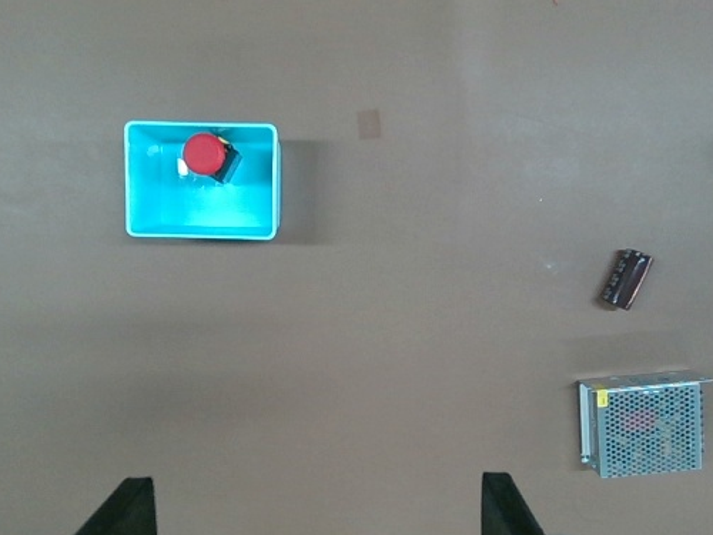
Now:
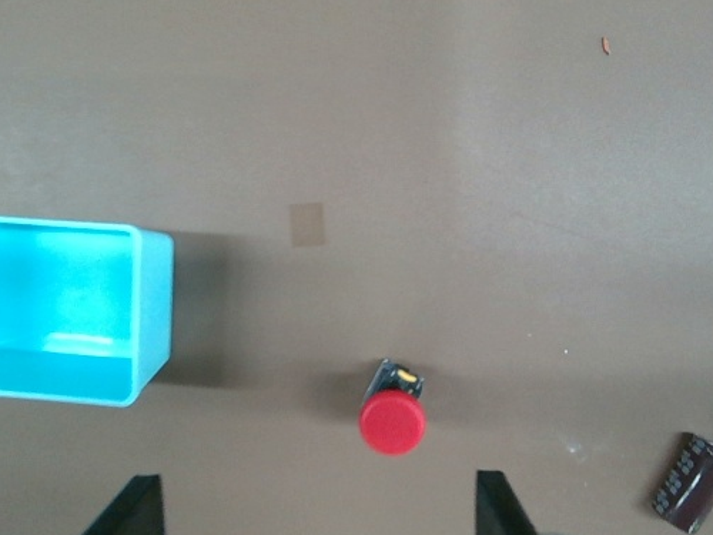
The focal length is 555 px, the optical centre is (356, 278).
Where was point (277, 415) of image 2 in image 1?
[354, 255]
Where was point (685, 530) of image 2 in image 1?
[623, 307]
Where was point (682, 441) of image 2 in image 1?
[618, 255]
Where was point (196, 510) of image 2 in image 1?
[301, 324]
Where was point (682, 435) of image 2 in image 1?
[618, 252]
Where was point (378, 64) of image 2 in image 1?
[411, 17]
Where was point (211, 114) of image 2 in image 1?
[303, 55]
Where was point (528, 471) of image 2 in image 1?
[521, 282]
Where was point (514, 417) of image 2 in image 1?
[510, 246]
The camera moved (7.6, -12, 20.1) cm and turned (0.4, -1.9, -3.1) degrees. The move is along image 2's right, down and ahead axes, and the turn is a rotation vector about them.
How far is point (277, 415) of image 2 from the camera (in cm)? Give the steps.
Match in image 1: (354, 255)
Lens distortion: small
Without the rotation = (354, 255) rotated by (-0.4, 1.9, 3.1) degrees = (374, 259)
Shift in y = 259 - 415 = -156 px
Pixels from centre = 259 - 278 = -19 px
Depth = (focal length * move down - pixels from centre * move ahead) / shift = (555 * (-12) - (-19) * 20.1) / (-156) = (-6660 - (-381.9)) / (-156) = -6278.1 / (-156) = 40.2 cm
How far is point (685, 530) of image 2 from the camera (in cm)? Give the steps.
Match in image 1: (623, 307)
Lens distortion: small
Without the rotation = (623, 307) rotated by (-0.4, 1.9, 3.1) degrees = (644, 327)
Shift in y = 327 - 530 = -203 px
Pixels from centre = 327 - 278 = 49 px
Depth = (focal length * move down - pixels from centre * move ahead) / shift = (555 * (-12) - 49 * 20.1) / (-203) = (-6660 - 984.9) / (-203) = -7644.9 / (-203) = 37.7 cm
